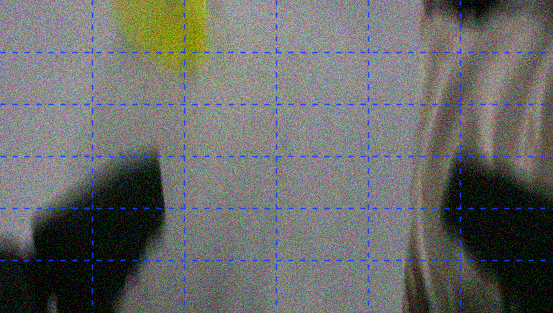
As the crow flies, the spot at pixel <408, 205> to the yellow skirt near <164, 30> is 23.0 cm.
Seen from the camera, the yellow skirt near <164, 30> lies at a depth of 21.0 cm.
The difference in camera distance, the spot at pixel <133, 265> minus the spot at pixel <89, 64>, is -13.4 cm.
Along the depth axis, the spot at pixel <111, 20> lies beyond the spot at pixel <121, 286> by 14.6 cm.
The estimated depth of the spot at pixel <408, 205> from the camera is 22.4 cm.
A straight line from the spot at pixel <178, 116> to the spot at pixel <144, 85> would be 3.5 cm long.
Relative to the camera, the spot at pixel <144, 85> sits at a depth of 21.2 cm.
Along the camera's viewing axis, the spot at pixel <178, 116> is 21.1 cm out.
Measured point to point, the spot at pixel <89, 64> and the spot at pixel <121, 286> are 19.8 cm apart.
